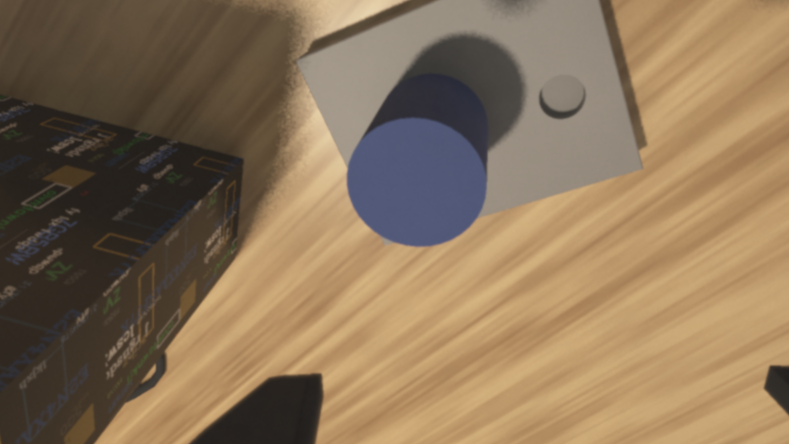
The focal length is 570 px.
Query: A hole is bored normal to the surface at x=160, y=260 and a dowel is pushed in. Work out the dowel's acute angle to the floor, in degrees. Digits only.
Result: 0
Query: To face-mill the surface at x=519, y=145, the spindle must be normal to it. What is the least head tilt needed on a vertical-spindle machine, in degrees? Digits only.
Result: 0
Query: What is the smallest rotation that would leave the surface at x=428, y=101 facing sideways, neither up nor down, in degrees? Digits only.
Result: 0
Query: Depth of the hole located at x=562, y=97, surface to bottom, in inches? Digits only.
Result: 0.2
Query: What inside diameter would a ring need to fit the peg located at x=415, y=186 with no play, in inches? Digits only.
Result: 1.5
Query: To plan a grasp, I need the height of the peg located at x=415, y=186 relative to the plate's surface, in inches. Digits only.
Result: 1.9
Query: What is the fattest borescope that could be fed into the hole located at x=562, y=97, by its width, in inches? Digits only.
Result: 0.6
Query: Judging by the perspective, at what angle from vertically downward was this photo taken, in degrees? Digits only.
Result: 30
